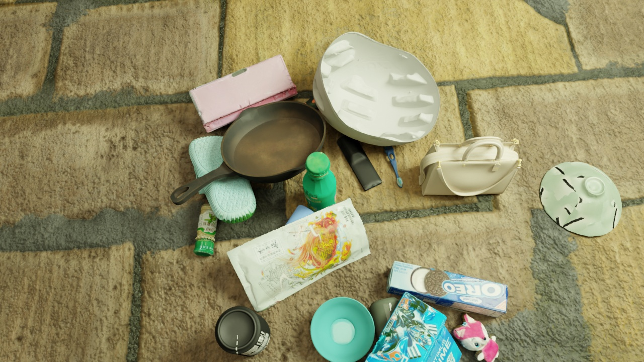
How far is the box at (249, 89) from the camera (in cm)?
106.8
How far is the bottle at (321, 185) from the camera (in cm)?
92.6
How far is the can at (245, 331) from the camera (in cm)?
85.4
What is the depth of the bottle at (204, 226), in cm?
98.8
